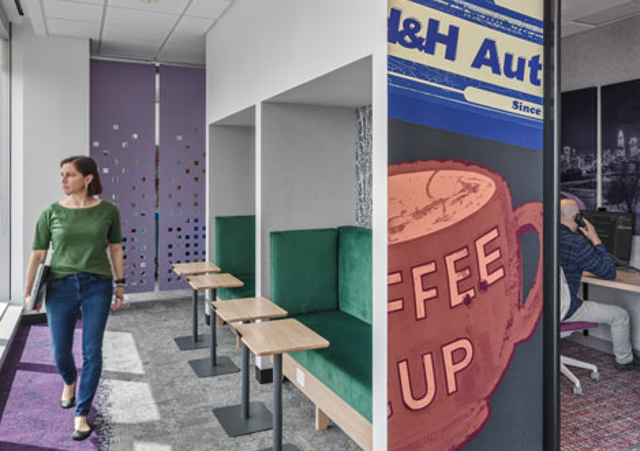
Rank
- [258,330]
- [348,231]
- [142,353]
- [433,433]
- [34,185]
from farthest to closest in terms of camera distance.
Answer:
[34,185] → [142,353] → [348,231] → [258,330] → [433,433]

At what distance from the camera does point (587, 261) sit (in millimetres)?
3961

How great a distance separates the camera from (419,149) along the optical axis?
96.4 inches

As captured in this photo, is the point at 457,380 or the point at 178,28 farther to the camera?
the point at 178,28

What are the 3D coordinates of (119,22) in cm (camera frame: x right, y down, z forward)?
(-196, -200, 563)

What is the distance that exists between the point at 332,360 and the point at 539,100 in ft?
5.76

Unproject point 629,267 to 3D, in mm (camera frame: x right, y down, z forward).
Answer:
(2554, 346, 4476)

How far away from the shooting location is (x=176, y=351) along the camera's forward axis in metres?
4.96

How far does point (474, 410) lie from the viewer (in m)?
2.61

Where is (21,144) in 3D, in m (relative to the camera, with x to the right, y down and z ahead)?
(-3.16, -0.89, 6.34)

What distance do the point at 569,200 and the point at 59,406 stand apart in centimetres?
398

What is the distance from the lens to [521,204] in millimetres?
2675

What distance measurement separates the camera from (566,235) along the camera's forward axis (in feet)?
13.0

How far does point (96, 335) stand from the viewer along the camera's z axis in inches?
135

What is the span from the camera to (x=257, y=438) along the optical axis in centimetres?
329

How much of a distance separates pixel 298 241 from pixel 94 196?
1351 millimetres

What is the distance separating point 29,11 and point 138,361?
3397 millimetres

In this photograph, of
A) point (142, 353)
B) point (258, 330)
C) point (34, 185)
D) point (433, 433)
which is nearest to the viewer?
point (433, 433)

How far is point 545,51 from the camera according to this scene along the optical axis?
2.64m

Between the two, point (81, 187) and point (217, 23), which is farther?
point (217, 23)

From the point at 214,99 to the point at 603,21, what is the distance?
12.6ft

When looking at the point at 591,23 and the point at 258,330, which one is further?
the point at 591,23

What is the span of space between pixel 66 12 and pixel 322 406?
172 inches
